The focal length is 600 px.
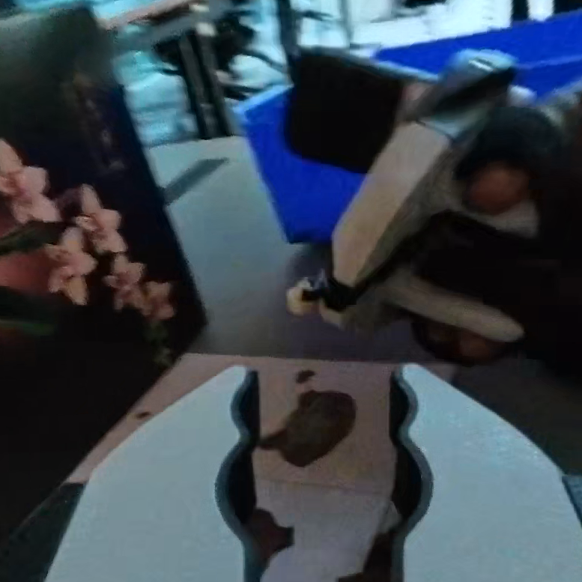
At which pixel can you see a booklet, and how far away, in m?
[310, 419], 0.305 m

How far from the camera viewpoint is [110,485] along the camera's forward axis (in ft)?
0.30

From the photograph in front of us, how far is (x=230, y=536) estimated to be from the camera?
0.257 ft

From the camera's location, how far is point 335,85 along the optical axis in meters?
0.28

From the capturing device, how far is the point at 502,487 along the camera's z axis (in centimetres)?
8.5

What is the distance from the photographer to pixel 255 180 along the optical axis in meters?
0.69

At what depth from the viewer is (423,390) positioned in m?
0.11

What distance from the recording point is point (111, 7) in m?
2.71

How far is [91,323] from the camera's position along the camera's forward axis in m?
0.32
